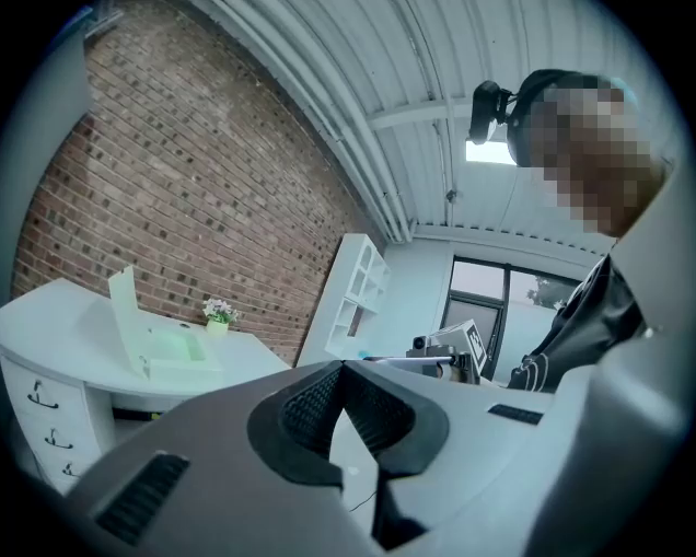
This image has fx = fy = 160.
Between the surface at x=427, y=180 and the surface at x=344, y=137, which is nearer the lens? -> Comparing the surface at x=344, y=137 and the surface at x=427, y=180, the smaller distance from the camera belongs to the surface at x=344, y=137.
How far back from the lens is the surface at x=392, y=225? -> The surface at x=392, y=225 appears at a camera distance of 7.6 feet.
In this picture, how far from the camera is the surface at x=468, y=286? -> The surface at x=468, y=286 is at a depth of 7.6 feet.
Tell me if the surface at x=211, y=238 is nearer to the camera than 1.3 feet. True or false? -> False.
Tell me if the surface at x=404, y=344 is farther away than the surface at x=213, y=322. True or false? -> True.
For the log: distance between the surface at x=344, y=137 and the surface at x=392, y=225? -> Measured in 3D, the distance from the surface at x=344, y=137 to the surface at x=392, y=225 is 4.5 feet.
